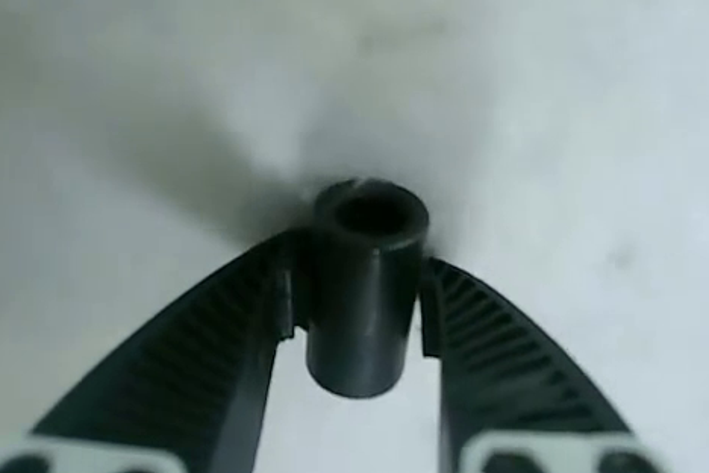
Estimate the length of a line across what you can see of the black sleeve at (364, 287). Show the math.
True span ≈ 4.4 cm
Opposite edges: (363, 398), (366, 179)
Span in the image = sqrt((366 - 363)^2 + (398 - 179)^2) = 219 px
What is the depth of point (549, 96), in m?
0.127
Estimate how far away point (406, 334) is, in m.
0.136
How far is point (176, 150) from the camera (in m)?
0.135
